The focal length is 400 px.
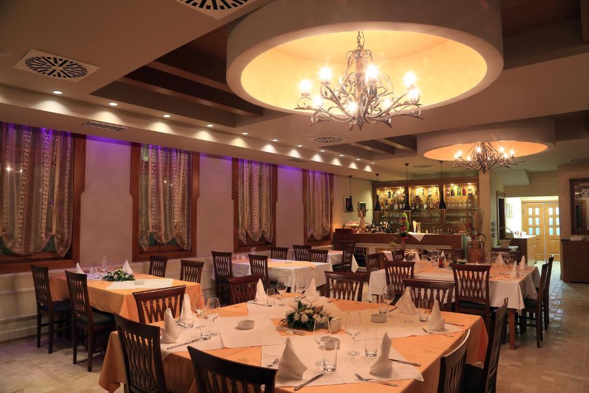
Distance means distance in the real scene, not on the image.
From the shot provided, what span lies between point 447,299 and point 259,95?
256 cm

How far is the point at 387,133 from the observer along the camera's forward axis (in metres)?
6.04

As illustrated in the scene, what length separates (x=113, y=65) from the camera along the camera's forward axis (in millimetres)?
3371

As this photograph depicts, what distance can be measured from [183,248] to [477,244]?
494 cm

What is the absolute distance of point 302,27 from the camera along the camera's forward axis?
253 cm

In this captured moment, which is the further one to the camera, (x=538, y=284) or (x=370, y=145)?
(x=370, y=145)

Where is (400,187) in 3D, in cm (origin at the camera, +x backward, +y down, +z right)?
(-1237, -27, 331)

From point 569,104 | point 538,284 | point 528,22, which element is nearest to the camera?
point 528,22

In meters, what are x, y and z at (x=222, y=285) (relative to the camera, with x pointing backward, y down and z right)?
(-6.91, 1.55, -1.26)

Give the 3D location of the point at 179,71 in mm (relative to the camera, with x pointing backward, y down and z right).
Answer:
(-3992, -1262, -1155)

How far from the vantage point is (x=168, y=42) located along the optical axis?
292 cm

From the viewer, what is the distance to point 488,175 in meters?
10.4

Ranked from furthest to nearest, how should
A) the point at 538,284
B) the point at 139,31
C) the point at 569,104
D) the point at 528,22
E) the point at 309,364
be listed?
the point at 538,284, the point at 569,104, the point at 528,22, the point at 139,31, the point at 309,364

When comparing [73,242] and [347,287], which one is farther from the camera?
[73,242]

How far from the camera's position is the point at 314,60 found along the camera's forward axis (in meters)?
4.20

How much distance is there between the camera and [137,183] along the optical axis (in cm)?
651

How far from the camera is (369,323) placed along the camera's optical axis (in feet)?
9.27

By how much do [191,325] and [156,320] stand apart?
2.28 feet

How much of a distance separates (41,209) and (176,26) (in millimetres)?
4094

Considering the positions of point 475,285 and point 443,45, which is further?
point 475,285

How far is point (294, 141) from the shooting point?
22.6 feet

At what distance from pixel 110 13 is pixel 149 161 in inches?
176

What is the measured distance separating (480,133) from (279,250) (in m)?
4.06
